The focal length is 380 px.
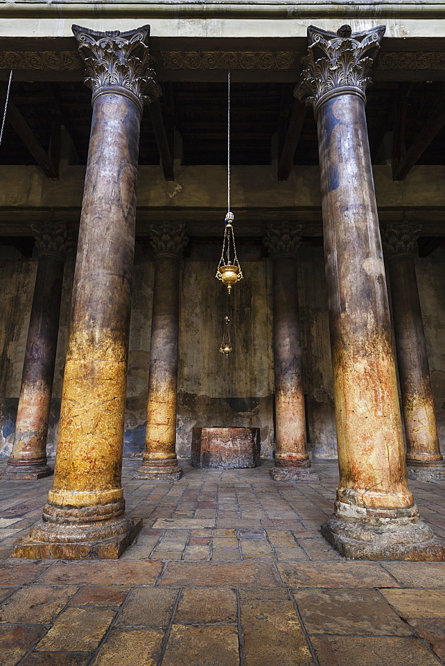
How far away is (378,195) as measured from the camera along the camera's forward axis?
8.93 meters

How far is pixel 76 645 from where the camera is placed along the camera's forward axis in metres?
2.02

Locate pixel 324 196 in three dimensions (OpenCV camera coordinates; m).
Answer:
(1.21, -1.62, 4.52)

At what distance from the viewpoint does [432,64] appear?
205 inches

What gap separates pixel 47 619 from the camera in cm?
228

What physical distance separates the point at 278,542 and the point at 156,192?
7.91m

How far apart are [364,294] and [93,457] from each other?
10.2ft

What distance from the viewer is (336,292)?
4107 millimetres

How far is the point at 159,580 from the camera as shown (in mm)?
2856

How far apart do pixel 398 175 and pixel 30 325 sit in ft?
30.3

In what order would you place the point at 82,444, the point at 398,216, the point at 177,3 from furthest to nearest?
the point at 398,216 > the point at 177,3 > the point at 82,444

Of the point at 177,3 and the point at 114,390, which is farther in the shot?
the point at 177,3

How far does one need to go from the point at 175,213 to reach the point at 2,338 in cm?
732

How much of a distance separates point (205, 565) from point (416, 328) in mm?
7545

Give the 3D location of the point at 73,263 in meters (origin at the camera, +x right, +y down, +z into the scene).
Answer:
(-4.92, -2.29, 12.69)

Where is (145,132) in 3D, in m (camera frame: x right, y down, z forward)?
(-1.72, -4.51, 8.60)

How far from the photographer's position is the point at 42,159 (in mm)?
8301

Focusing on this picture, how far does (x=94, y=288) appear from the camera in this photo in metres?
3.94

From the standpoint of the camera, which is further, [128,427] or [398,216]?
[128,427]

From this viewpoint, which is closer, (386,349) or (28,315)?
(386,349)

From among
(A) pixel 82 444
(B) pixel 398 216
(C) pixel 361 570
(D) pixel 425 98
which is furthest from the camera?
(B) pixel 398 216

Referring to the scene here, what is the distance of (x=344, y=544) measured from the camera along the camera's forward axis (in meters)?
3.35

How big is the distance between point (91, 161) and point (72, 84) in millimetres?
4387
